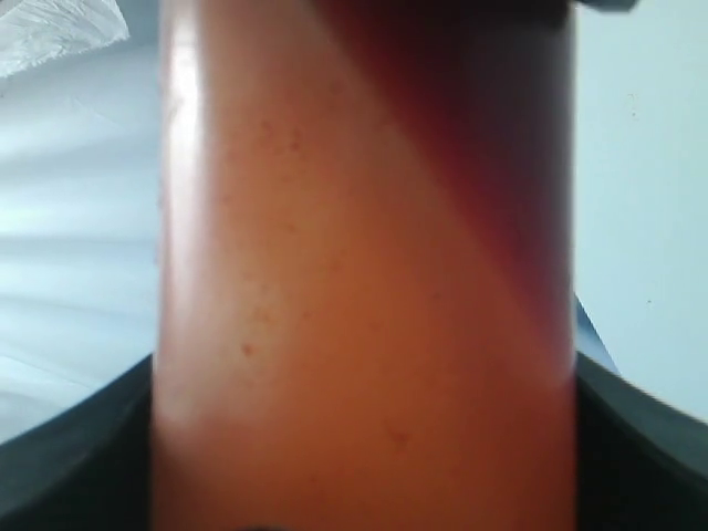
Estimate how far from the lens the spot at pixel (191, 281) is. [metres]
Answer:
0.08 m.
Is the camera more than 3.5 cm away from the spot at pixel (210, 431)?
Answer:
Yes
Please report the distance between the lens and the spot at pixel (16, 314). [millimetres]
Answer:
Maybe 1035 mm.
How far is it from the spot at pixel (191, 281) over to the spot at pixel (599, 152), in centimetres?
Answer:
roughly 40 cm
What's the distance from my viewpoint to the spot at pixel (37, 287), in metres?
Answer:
Looks like 1.01 m.
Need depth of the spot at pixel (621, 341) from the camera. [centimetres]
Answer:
57 cm or so.
